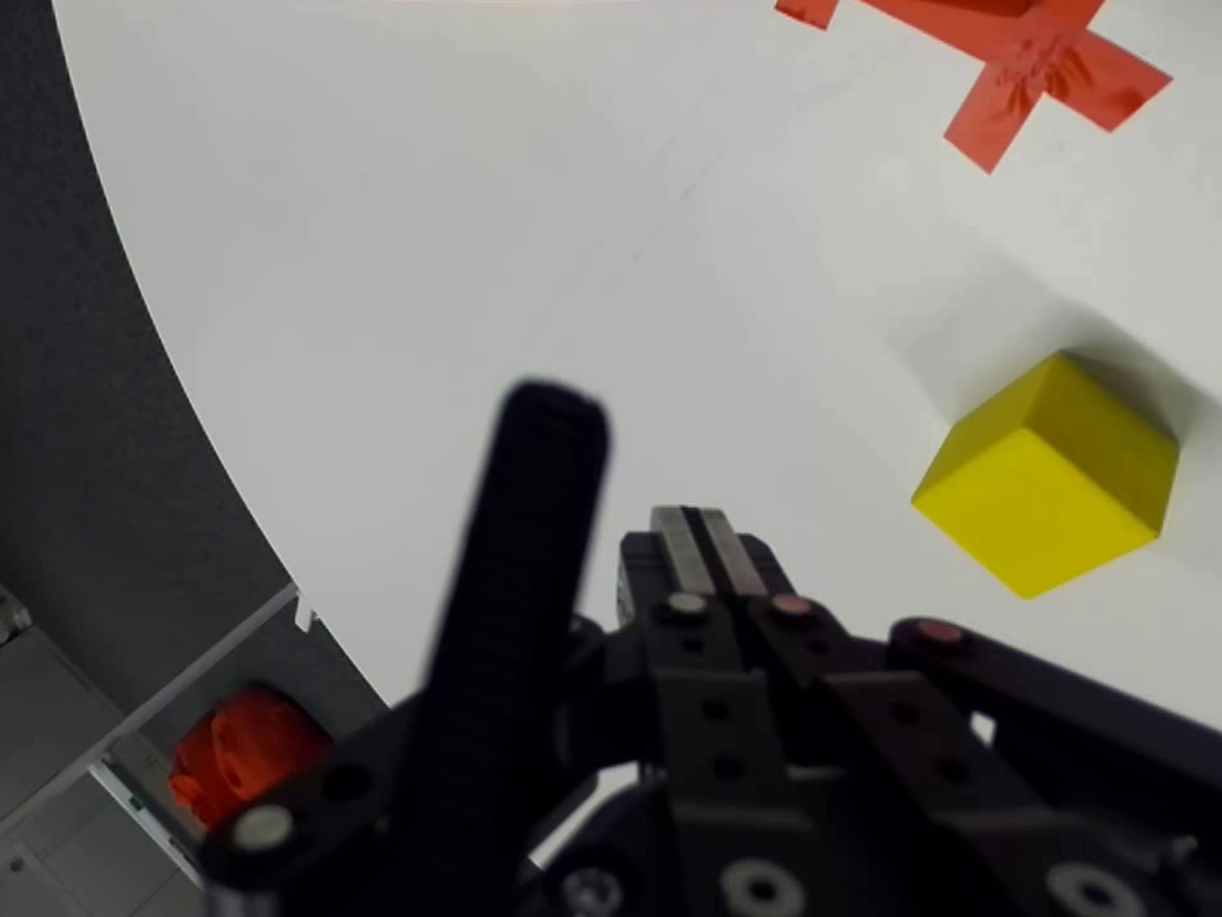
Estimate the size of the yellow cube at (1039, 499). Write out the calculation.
Physical size: about 6.6 cm
Edges: (984, 565), (1121, 403)
Size in the image = sqrt((1121 - 984)^2 + (565 - 403)^2) = 212 px
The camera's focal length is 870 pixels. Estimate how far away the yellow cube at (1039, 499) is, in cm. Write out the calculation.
Distance from the camera = focal length * physical size / size in the image = 870 * 6.6 / 212 = 27.1 cm
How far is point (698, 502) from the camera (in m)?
0.421
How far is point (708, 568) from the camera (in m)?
0.138
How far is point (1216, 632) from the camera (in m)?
0.305
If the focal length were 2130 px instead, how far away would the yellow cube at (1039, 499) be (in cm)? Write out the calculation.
Distance from the camera = focal length * physical size / size in the image = 2130 * 6.6 / 212 = 66.3 cm
